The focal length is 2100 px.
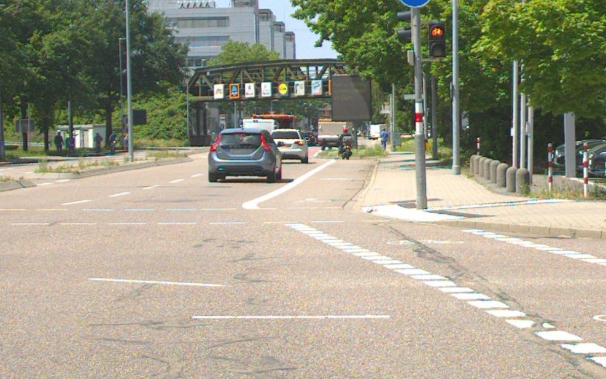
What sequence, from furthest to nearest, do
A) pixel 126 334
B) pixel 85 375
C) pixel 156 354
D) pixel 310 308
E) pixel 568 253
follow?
pixel 568 253 > pixel 310 308 > pixel 126 334 > pixel 156 354 > pixel 85 375

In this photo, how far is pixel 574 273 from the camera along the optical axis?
735 inches

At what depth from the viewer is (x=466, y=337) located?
13739 mm

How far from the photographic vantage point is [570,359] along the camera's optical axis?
12.4 m

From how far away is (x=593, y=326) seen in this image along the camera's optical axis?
14310 mm

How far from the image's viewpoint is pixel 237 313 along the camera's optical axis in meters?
15.4

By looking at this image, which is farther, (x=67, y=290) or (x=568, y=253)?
(x=568, y=253)

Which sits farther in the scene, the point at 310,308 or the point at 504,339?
the point at 310,308

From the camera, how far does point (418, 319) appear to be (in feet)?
48.4

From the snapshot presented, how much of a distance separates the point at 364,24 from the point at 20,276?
49.3 metres

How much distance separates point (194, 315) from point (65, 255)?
6.83m

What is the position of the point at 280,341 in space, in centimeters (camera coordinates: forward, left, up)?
(1345, 14, -96)

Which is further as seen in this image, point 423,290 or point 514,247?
point 514,247

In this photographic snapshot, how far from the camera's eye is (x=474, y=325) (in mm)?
14344

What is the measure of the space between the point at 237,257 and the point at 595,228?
18.3ft

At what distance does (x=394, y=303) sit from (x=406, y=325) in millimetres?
1782

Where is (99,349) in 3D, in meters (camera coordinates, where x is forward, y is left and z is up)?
(13.20, 1.26, -0.99)

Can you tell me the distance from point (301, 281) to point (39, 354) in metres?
5.74

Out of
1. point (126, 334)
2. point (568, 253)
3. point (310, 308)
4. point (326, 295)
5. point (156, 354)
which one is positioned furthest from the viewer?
point (568, 253)

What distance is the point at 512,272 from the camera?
62.5 feet

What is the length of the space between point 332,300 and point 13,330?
302 centimetres

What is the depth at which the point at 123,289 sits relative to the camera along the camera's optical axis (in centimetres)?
1771

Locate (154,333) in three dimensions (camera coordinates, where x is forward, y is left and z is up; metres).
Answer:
(14.08, 0.99, -0.95)
